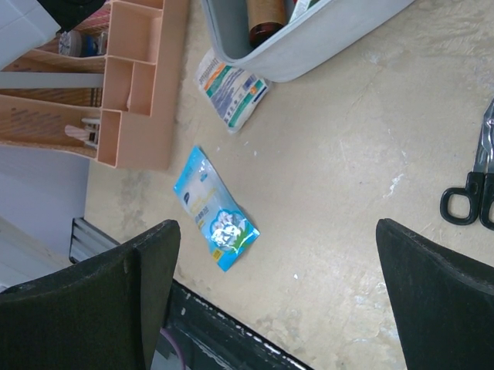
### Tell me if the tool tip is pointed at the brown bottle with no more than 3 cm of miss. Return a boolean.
false

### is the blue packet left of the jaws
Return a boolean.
true

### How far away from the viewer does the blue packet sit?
45.3 cm

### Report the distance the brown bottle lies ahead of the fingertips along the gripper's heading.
30.0 cm

